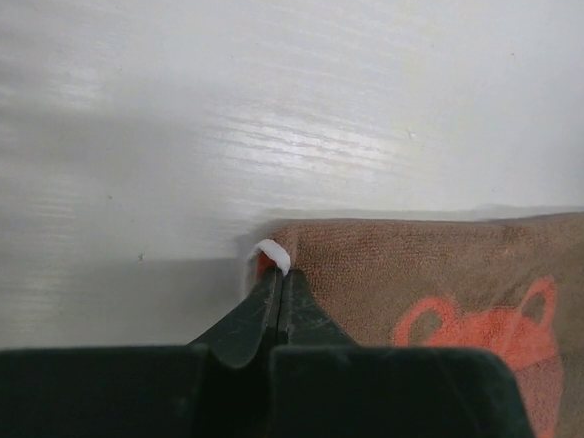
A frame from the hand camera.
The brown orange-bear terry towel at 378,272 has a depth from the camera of 164 millimetres.
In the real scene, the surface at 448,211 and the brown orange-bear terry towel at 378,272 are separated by 48 millimetres, point to point.
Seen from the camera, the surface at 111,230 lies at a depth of 128 millimetres.
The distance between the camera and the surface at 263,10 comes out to 134 millimetres.
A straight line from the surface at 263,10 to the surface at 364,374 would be 134 millimetres long.
